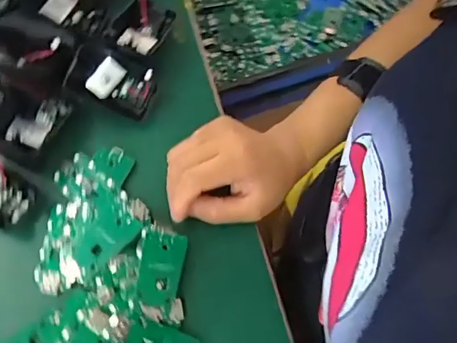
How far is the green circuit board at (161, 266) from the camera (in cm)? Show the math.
Endpoints: (165, 228), (149, 306)
Real size ≈ 5.8 cm
Size in the image = √((165 − 149)² + (306 − 228)²) = 80 px
Focal length ≈ 480 px
Distance = focal length × real size ÷ size in the image = 480 × 5.8 ÷ 80 = 34.8 cm
